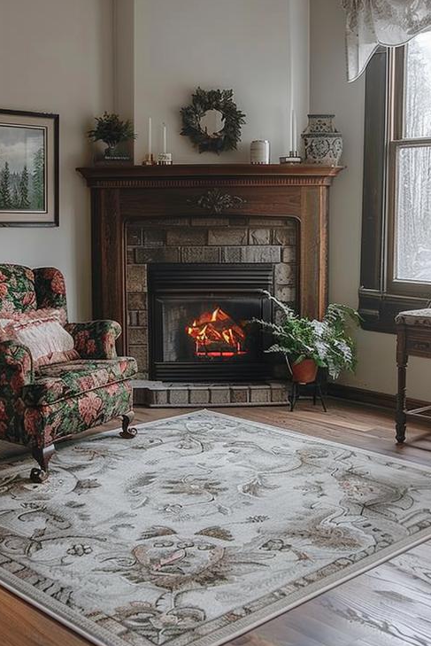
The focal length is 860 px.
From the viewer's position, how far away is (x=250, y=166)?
567cm

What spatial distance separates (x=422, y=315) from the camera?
475 cm

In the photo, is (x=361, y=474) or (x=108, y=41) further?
(x=108, y=41)

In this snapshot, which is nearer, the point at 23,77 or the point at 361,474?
the point at 361,474

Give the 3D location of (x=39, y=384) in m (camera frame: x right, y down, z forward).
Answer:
(-0.87, 0.30, 4.27)

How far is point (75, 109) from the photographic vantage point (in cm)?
582

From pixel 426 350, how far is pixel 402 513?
1.23 m

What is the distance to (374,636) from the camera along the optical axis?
2.71 meters

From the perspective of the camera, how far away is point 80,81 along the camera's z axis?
5818 mm

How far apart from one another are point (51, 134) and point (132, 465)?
2444 millimetres

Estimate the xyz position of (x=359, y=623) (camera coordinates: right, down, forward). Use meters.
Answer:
(0.47, 0.97, 2.80)

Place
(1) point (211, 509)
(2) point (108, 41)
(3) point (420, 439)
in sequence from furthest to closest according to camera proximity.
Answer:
(2) point (108, 41), (3) point (420, 439), (1) point (211, 509)

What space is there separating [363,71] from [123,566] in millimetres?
3765

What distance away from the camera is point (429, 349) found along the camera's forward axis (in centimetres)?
470

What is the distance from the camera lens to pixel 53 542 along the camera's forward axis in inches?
136

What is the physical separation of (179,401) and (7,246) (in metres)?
1.51

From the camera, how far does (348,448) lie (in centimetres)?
476

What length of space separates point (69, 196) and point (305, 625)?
12.4 ft

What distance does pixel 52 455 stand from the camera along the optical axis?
174 inches

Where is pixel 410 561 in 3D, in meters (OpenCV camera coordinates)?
(0.74, 0.91, 3.28)

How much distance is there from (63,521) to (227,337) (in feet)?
8.59

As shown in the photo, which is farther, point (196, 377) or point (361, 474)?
point (196, 377)

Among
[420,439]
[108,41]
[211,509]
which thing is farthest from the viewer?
[108,41]
